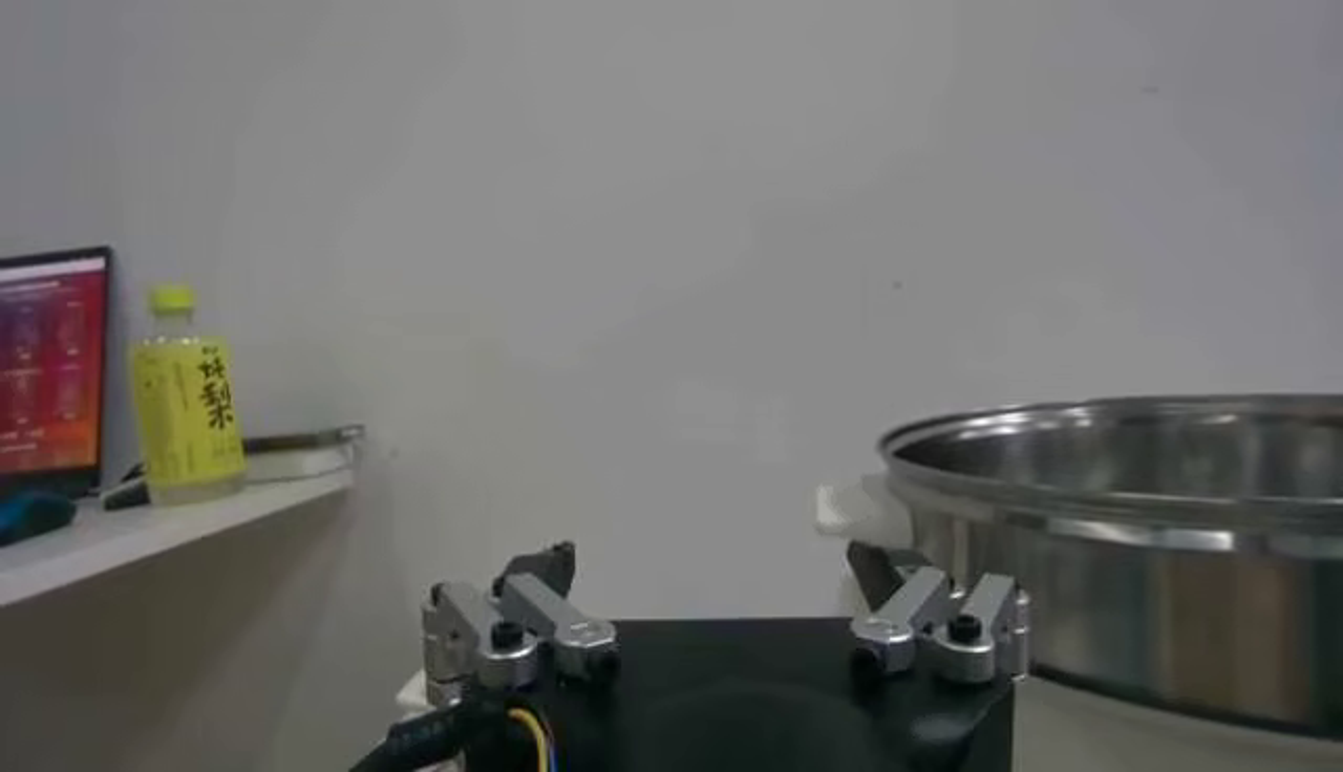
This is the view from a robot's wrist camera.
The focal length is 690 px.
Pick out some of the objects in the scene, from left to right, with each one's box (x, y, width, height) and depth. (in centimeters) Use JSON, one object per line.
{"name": "laptop", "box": [0, 248, 113, 249], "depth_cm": 65.4}
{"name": "computer mouse", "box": [0, 491, 78, 54], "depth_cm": 44.4}
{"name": "yellow bottle", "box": [130, 285, 116, 221], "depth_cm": 51.1}
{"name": "book", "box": [246, 443, 109, 40], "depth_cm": 58.4}
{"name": "stainless steel pot", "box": [879, 396, 464, 342], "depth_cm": 22.0}

